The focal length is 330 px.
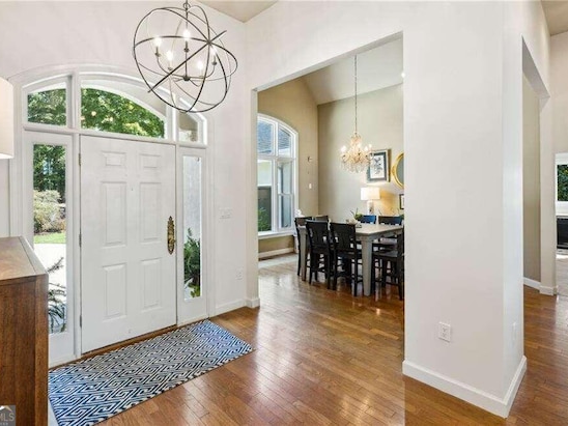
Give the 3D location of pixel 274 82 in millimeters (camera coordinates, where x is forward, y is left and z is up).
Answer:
(3787, 113, 1512)

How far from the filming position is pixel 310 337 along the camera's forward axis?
326 centimetres

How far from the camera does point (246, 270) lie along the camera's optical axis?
4182 mm

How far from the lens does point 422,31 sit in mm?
2439

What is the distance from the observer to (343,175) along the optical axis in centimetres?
822

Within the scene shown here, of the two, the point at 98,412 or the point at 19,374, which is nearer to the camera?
the point at 19,374

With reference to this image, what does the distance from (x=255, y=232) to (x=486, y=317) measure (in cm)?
268

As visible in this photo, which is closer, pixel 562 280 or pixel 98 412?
pixel 98 412

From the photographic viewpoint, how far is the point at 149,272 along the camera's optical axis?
3339 mm

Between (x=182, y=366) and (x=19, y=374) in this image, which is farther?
(x=182, y=366)

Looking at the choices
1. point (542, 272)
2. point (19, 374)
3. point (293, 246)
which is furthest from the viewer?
point (293, 246)

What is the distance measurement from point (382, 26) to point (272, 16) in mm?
1595

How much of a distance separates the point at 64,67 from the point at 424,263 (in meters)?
3.34

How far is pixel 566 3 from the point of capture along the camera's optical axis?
13.4 ft

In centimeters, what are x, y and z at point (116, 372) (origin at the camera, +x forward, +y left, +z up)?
(262, 134, -128)

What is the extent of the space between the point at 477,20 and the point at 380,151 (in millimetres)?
5475

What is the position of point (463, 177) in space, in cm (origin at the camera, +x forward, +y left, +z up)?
(224, -123, 24)

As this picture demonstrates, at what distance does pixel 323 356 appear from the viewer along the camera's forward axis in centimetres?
287

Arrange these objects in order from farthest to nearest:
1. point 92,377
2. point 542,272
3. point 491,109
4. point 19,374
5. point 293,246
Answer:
point 293,246 → point 542,272 → point 92,377 → point 491,109 → point 19,374

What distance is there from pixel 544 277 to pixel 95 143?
586cm

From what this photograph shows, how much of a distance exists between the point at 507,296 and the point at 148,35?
3.80 meters

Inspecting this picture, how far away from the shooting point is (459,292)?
2277 millimetres

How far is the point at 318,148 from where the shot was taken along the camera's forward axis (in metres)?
8.74
